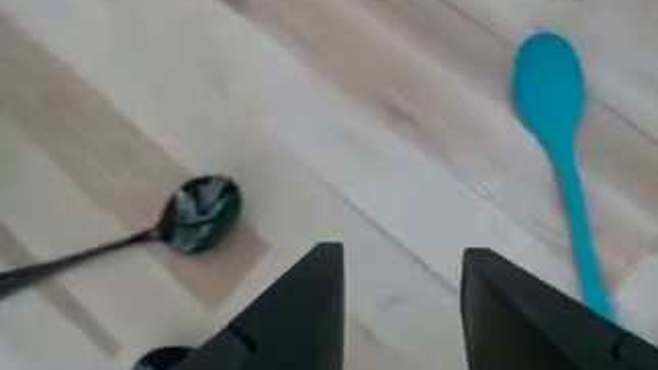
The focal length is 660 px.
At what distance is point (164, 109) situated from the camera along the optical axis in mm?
379

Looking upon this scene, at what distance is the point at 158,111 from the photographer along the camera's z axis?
380mm

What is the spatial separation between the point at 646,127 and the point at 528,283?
0.28 meters

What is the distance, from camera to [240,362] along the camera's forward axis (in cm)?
6.7

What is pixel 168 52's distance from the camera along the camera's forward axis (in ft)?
1.27

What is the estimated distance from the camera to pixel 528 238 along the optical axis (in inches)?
13.02

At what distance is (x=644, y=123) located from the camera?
0.33m

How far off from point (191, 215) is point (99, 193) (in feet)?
0.22

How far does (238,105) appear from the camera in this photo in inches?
14.66

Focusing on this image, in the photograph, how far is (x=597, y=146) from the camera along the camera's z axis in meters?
0.34

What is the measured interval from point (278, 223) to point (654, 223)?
0.620ft

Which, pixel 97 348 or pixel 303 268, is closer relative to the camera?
pixel 303 268

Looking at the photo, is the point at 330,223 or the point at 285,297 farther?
the point at 330,223

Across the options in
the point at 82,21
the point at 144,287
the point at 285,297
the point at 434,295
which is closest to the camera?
the point at 285,297

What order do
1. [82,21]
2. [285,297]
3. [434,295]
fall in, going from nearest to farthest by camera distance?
[285,297], [434,295], [82,21]

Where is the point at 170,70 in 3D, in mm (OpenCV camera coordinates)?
(-92, -66, 384)

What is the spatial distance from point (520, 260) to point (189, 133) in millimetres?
190

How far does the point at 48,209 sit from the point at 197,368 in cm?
34.2

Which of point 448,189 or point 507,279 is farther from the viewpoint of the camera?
point 448,189

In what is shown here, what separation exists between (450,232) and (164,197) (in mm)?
155

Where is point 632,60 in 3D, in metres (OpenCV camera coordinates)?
(0.160, -0.066, 0.342)

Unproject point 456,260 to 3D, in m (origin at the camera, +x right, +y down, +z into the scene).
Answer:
(0.064, 0.038, 0.334)

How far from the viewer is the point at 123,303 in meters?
0.36
